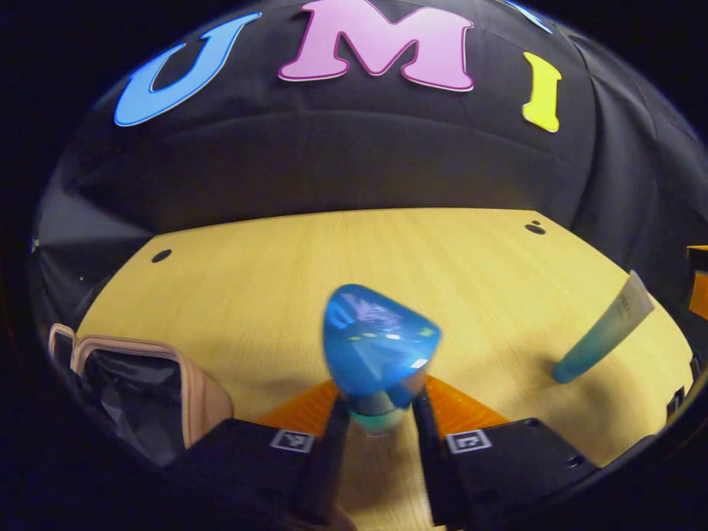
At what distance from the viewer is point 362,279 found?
0.309m

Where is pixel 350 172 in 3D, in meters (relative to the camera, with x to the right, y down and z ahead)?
(-0.012, -0.208, 0.444)

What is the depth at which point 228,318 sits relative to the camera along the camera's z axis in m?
0.257

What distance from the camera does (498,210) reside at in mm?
519

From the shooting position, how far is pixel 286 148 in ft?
1.279

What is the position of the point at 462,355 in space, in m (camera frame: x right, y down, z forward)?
(0.098, 0.097, 0.192)

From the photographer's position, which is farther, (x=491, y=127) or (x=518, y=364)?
(x=491, y=127)

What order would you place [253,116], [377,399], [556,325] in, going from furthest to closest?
[253,116] > [556,325] > [377,399]

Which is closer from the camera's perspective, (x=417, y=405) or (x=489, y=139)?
(x=417, y=405)

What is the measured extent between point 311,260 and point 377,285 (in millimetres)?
114

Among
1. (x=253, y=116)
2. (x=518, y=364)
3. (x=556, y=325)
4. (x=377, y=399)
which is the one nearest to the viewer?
(x=377, y=399)

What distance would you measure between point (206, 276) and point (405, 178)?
0.426 m

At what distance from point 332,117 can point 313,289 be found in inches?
13.36

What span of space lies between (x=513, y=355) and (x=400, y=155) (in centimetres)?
42.8

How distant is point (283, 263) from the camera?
0.350m

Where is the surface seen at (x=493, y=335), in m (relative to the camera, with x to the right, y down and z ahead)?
(0.142, 0.083, 0.207)

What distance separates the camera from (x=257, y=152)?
1.262 feet

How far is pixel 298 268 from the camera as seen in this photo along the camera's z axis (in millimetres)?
339

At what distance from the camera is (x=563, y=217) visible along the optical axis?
529 millimetres

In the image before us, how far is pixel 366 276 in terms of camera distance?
31.5 centimetres

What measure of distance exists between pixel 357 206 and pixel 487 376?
1.443 ft

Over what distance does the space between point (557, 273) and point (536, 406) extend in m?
0.271

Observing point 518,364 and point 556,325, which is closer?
point 518,364
